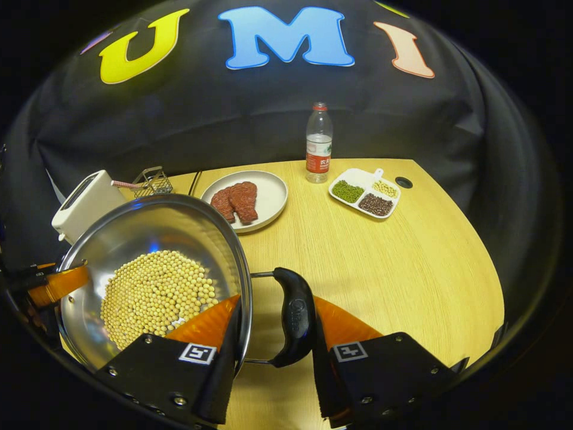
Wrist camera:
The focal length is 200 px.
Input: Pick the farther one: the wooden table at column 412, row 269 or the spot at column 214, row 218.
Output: the wooden table at column 412, row 269
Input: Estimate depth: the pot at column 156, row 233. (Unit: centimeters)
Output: 21 cm
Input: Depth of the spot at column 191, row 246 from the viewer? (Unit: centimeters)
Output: 20 cm
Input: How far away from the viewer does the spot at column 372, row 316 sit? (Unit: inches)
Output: 9 in
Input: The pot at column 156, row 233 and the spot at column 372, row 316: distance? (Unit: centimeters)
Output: 34 cm
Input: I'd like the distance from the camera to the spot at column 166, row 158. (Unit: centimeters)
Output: 51 cm
